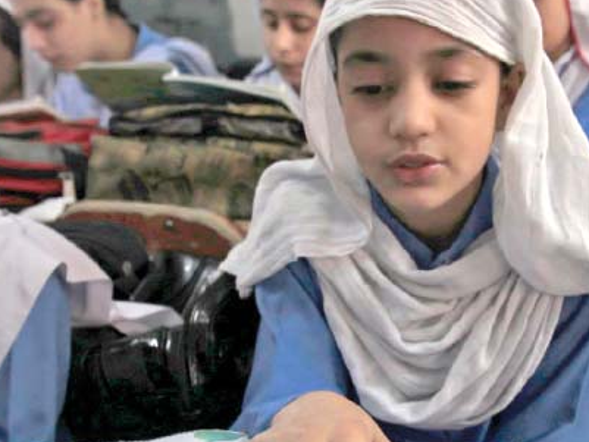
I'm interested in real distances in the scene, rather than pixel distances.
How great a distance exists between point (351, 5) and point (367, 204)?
22 cm

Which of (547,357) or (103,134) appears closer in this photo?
(547,357)

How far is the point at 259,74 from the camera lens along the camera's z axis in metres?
2.82

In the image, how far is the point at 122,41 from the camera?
106 inches

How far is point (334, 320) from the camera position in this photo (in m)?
0.91

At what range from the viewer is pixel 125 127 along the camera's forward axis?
1.64 m

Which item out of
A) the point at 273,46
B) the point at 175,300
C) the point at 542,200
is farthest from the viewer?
the point at 273,46

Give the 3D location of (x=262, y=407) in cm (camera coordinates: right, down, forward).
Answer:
(-3, 19, 79)

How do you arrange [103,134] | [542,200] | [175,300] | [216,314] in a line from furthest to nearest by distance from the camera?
[103,134] → [175,300] → [216,314] → [542,200]

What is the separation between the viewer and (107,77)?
178 cm

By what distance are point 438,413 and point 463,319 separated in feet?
0.35

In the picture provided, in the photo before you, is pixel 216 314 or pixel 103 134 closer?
pixel 216 314

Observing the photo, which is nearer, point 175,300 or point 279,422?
point 279,422

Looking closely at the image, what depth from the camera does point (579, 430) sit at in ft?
2.62

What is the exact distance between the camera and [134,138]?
1.62 m

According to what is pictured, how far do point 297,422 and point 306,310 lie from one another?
320 mm

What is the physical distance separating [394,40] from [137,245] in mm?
530

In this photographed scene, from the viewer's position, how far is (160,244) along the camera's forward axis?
50.4 inches

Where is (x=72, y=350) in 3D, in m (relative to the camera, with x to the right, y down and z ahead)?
(-0.28, 0.17, 1.02)

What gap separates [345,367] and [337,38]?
0.37m

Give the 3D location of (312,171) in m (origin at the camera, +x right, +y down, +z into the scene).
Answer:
(0.02, -0.06, 0.97)

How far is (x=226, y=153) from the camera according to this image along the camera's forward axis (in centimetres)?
152

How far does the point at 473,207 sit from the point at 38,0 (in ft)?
6.44
